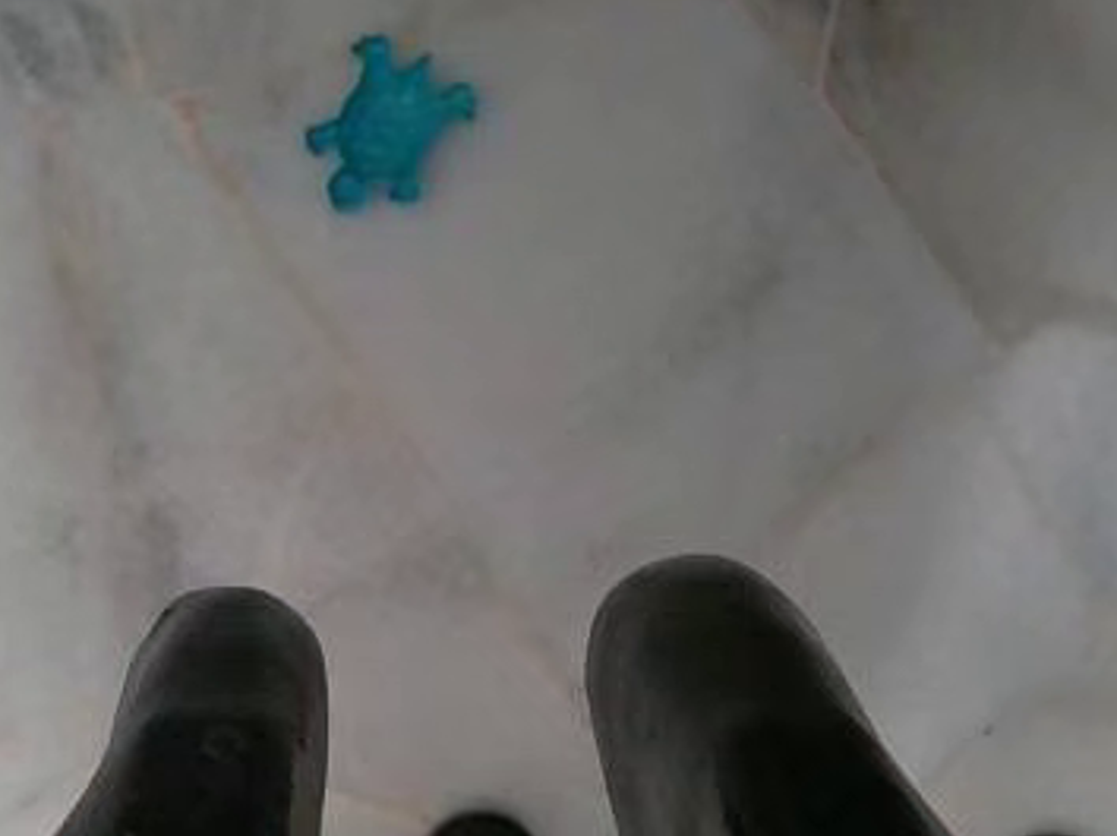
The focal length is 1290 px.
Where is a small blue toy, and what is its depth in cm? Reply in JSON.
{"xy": [392, 121], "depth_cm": 67.3}
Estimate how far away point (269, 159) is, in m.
0.687
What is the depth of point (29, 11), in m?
0.696
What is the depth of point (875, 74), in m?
0.694
